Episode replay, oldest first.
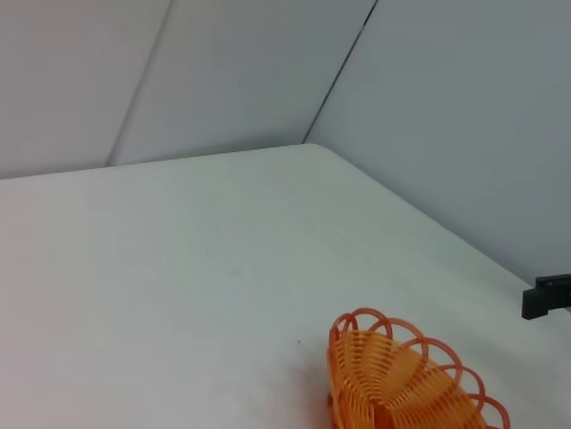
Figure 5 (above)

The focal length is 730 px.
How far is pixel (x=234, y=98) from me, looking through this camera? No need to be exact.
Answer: About 73 centimeters.
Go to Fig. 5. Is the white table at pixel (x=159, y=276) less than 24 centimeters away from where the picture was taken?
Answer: No.
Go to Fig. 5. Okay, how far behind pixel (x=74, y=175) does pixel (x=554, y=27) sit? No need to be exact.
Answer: About 22 centimeters.
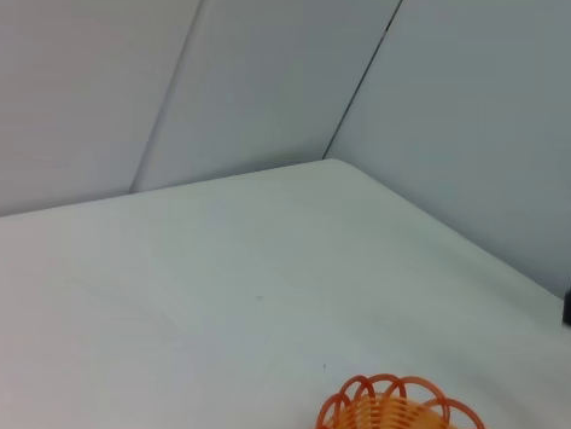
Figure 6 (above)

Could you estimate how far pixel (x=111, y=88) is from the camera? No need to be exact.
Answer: About 53 centimeters.
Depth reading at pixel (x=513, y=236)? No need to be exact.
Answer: About 86 centimeters.
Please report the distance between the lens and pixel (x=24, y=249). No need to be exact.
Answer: About 49 centimeters.
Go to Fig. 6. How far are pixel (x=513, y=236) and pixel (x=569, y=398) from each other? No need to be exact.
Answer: About 27 centimeters.
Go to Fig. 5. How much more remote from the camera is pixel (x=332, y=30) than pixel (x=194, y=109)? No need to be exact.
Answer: About 15 centimeters.
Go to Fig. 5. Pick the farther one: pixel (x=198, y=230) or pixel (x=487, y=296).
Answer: Pixel (x=487, y=296).
